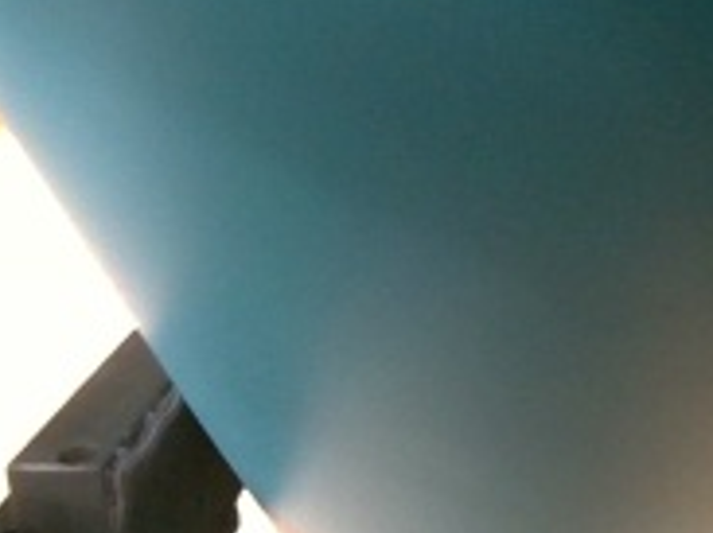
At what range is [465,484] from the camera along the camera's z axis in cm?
5.0

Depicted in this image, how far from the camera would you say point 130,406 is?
0.077m

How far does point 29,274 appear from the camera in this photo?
246 millimetres

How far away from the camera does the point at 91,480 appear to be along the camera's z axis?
2.67 inches

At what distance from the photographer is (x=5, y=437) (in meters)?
0.206

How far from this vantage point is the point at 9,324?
0.764ft

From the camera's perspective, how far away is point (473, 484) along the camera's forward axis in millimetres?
50

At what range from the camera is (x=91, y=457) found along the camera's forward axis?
0.231ft
